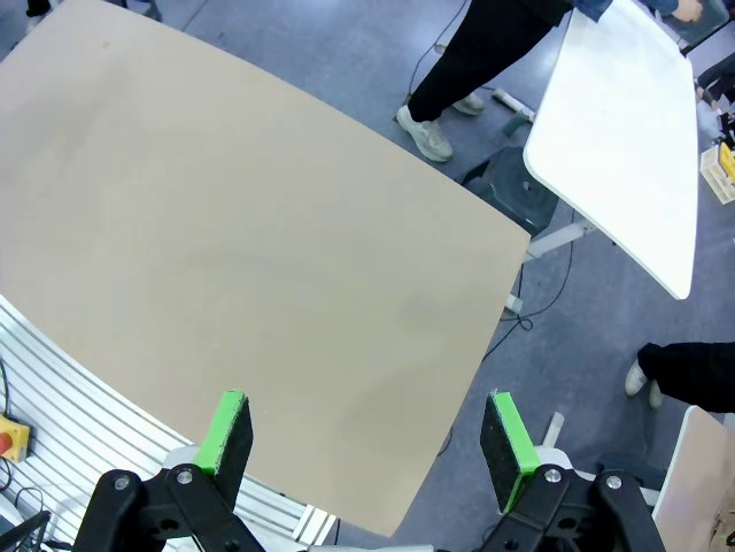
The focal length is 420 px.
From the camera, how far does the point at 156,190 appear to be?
1.977ft

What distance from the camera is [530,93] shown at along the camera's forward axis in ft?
6.633

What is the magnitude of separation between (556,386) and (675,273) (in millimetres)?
985

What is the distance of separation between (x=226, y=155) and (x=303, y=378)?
0.384 meters

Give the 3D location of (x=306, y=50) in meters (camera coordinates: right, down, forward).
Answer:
(-0.298, -1.111, 1.727)

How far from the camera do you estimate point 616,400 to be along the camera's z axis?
1.797 meters

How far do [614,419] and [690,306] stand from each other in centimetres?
102.0

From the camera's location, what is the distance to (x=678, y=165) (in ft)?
3.148

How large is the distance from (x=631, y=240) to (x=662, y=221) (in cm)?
16.9

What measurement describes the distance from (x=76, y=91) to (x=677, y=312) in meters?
2.886

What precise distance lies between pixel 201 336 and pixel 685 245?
117.4 cm

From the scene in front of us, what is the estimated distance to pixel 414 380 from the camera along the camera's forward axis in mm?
646

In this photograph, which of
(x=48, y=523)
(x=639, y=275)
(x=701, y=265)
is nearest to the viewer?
(x=48, y=523)

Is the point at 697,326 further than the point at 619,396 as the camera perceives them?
Yes

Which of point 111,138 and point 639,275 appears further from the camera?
point 639,275

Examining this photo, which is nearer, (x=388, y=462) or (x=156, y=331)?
(x=156, y=331)

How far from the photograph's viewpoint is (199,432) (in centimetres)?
55.3

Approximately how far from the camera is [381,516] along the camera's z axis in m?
0.591

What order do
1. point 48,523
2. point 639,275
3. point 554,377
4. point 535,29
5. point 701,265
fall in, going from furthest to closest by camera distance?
1. point 701,265
2. point 639,275
3. point 554,377
4. point 535,29
5. point 48,523

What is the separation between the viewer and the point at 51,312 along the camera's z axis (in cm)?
52.2

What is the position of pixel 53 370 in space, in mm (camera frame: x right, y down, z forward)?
(-605, 163, 617)

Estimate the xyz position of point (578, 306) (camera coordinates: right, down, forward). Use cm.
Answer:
(100.7, 10.0, 182.5)

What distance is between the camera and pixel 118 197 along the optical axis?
58.4 cm
